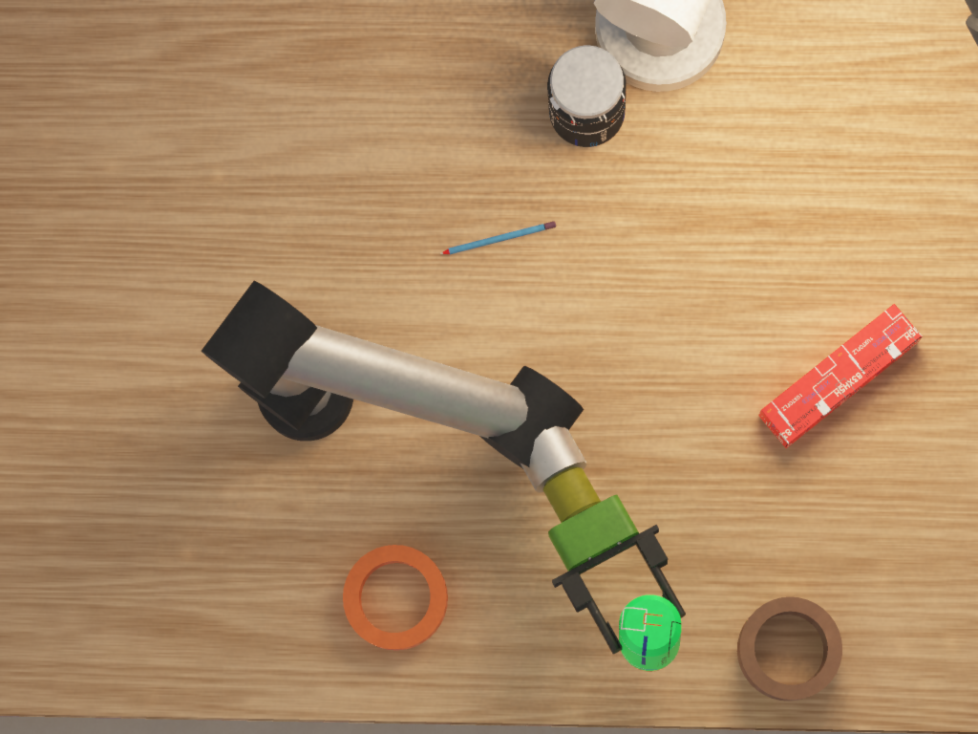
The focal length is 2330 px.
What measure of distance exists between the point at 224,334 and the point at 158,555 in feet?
1.243

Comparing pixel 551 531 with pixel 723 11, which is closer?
pixel 551 531

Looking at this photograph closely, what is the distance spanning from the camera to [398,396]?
2.319m

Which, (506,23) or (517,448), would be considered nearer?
(517,448)

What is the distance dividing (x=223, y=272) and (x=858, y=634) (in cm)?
79.0

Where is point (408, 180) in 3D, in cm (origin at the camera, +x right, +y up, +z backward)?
(-8.9, 20.6, -256.9)

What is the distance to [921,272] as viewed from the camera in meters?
2.525

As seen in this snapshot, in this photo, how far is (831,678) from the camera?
2.407 m

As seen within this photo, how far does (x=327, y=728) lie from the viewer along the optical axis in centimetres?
307.4

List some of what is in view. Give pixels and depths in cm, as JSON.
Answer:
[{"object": "box", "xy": [839, 376], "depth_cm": 247.0}]

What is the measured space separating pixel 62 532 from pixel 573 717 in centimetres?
58.5

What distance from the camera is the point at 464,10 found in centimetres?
260.0

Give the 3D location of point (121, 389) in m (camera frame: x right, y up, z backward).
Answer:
(-0.401, -0.025, -2.543)

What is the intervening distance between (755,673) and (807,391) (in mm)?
303

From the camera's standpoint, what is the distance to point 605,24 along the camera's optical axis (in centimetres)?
255.3

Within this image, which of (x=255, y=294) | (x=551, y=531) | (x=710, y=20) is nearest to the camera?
(x=255, y=294)

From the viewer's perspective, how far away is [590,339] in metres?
2.529

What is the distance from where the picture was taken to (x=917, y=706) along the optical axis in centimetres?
244.6
